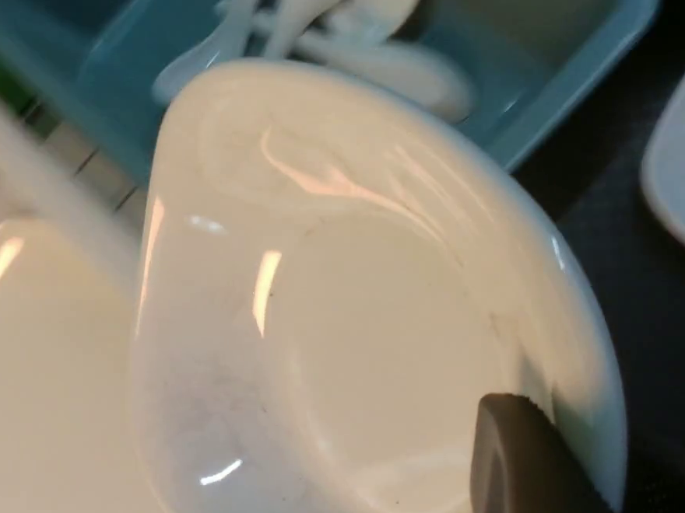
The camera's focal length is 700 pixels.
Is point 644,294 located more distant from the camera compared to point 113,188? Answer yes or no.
no
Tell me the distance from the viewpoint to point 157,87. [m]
0.406
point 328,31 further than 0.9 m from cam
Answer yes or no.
no
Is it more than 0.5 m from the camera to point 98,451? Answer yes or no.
no
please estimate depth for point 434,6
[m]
0.398
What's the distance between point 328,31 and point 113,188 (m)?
0.160
